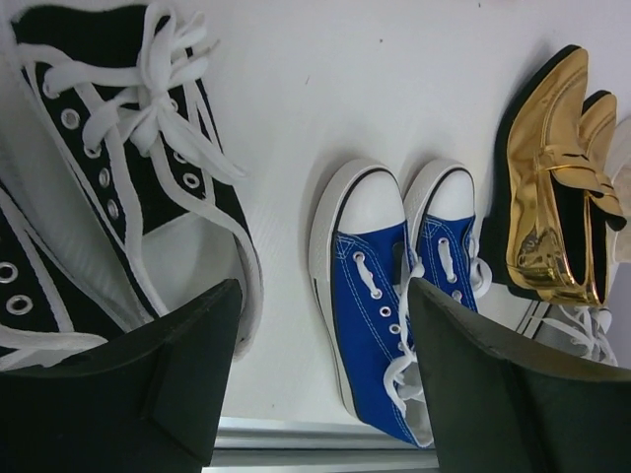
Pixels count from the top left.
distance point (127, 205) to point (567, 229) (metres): 0.45
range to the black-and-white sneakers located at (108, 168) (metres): 0.16
